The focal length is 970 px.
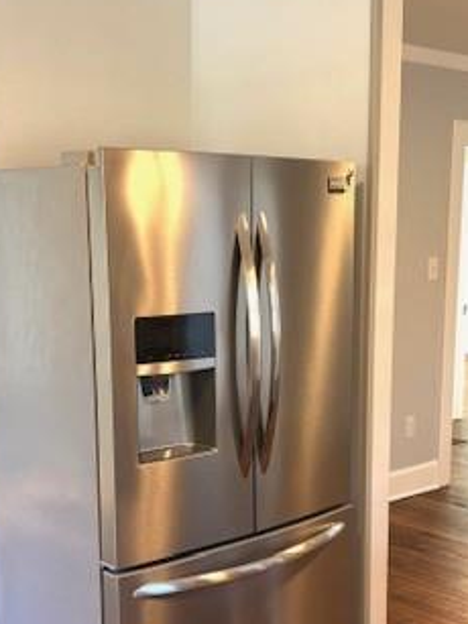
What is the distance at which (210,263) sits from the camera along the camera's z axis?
252 cm

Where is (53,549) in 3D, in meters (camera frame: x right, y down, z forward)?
(-0.49, 0.64, 2.59)

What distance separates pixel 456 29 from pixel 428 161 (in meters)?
0.85

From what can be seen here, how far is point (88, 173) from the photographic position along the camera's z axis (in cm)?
236

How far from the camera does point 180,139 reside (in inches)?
141

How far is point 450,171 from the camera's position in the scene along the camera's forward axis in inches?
218

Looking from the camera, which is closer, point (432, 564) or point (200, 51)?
point (200, 51)

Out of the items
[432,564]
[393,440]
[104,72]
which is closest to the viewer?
[104,72]

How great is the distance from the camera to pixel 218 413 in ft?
8.43

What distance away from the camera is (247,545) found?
263 centimetres

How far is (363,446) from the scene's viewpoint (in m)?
3.02

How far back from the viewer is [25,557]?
2711 mm

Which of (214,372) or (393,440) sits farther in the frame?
(393,440)

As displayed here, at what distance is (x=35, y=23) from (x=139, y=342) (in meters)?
1.25

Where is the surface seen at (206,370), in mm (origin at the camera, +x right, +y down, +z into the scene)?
(-72, 158, 2566)

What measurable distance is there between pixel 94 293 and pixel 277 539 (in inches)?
35.1

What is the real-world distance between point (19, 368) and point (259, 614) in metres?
0.96

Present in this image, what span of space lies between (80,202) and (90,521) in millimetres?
801

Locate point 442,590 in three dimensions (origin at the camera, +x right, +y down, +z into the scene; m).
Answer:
(0.90, 1.20, 4.06)

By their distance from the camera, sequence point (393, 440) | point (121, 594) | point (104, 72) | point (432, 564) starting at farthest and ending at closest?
point (393, 440)
point (432, 564)
point (104, 72)
point (121, 594)

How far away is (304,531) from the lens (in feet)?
9.16

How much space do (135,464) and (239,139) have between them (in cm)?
142

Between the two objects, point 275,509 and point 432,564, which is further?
point 432,564
